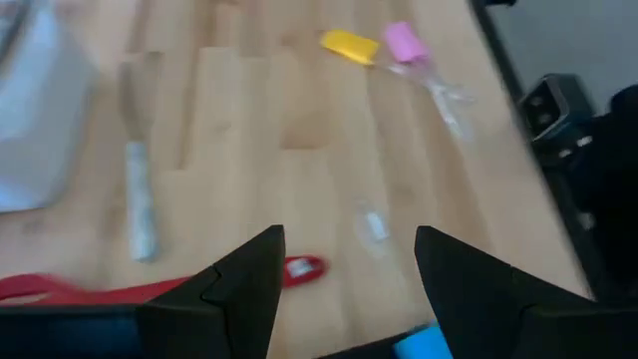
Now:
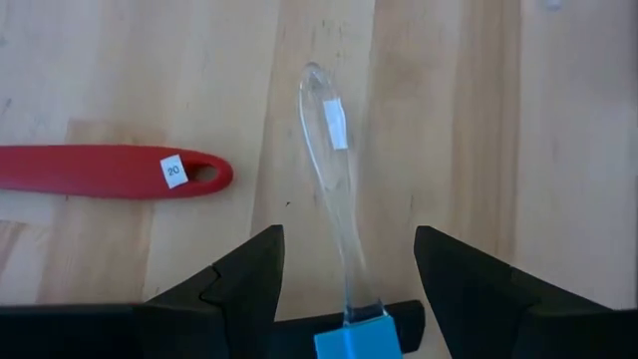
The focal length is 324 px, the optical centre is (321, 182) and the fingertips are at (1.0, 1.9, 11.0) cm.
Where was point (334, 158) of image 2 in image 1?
[378, 245]
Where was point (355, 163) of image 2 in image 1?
[390, 245]
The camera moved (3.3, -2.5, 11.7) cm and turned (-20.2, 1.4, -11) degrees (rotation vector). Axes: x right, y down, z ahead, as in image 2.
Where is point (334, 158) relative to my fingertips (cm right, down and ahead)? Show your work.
In image 1: (378, 245)
Lens distortion: small
With the camera's turn undone = (378, 245) rotated by (20.2, -1.4, 11) degrees = (367, 139)
Shift in x = 367 - 334 = 33 px
Pixels from centre = 367 - 321 = 46 px
Depth = (focal length * move right - pixels from centre * move ahead) / shift = (324 * 3.3 - 46 * 11.7) / 33 = (1069.2 - 538.2) / 33 = 531 / 33 = 16.1 cm
Right of the camera = (x - centre x) * depth / focal length = (334 - 321) * 16.1 / 324 = 0.6 cm
Down from the camera = (y - centre y) * depth / focal length = (158 - 182) * 16.1 / 324 = -1.2 cm
From the fingertips = (right, down, depth) - fingertips = (0.6, -1.2, 16.1) - (1.0, 1.9, 11.0) = (-0.4, -3.1, 5.1) cm
Would closing now pinch that exact spot? no
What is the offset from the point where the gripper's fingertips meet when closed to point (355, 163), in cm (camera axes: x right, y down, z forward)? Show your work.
In image 1: (390, 245)
Lens distortion: small
With the camera's turn undone = (390, 245) rotated by (20.2, -1.4, 11) degrees = (379, 141)
Shift in x = 379 - 355 = 24 px
Pixels from centre = 379 - 321 = 58 px
Depth = (focal length * move right - pixels from centre * move ahead) / shift = (324 * 3.3 - 58 * 11.7) / 24 = (1069.2 - 678.6) / 24 = 390.6 / 24 = 16.3 cm
Right of the camera = (x - centre x) * depth / focal length = (355 - 321) * 16.3 / 324 = 1.7 cm
Down from the camera = (y - centre y) * depth / focal length = (163 - 182) * 16.3 / 324 = -1.0 cm
From the fingertips = (right, down, depth) - fingertips = (1.7, -1.0, 16.3) - (1.0, 1.9, 11.0) = (0.7, -2.9, 5.3) cm
Would closing now pinch that exact spot? no
